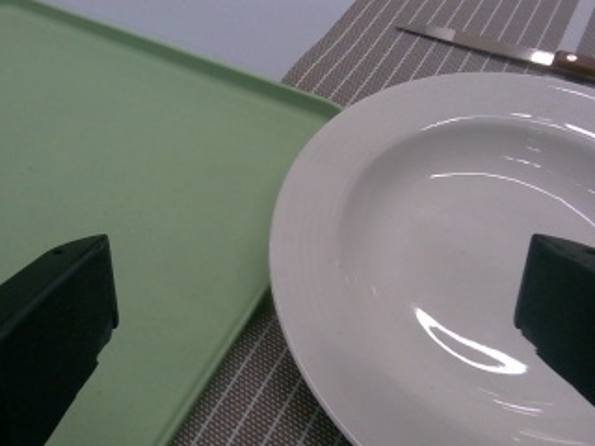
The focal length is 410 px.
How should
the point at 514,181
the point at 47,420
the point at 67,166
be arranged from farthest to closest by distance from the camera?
the point at 67,166, the point at 514,181, the point at 47,420

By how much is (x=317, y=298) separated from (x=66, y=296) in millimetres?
113

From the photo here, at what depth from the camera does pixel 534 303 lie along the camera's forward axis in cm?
8.9

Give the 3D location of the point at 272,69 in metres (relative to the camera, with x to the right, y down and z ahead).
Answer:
(-0.018, -0.111, 0.290)

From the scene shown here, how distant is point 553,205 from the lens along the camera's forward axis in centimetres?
21.2

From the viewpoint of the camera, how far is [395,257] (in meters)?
0.201

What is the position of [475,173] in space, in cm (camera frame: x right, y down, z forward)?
(9.5, -2.6, 22.2)

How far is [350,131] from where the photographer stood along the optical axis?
0.696 feet

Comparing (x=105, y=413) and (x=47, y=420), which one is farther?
(x=105, y=413)

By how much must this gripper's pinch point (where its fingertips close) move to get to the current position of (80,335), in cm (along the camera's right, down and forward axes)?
(-4.3, 1.5, -4.0)

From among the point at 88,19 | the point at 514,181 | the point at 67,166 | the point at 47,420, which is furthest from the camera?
the point at 88,19

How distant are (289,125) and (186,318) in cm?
13.6

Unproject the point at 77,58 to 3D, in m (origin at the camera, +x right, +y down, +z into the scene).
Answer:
(-0.172, -0.128, 0.305)

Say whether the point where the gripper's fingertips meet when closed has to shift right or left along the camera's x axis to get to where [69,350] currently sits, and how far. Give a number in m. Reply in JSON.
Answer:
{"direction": "left", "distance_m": 0.043}

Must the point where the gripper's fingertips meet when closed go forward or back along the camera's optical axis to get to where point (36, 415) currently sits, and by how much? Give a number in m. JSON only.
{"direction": "back", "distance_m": 0.052}

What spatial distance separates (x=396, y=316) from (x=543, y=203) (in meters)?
0.100

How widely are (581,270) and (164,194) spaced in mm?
208

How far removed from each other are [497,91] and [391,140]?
0.066 m

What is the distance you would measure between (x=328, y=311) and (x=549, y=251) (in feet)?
0.313

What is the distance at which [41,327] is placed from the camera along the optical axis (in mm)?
62

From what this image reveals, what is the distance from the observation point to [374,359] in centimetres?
15.9

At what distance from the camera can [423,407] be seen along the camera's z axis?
0.494 ft

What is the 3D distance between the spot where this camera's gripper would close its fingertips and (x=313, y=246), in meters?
0.069

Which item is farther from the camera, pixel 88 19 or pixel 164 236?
pixel 88 19

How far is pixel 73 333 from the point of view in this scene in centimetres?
7.1

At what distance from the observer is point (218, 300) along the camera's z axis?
20.1cm

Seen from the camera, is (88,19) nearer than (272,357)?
No
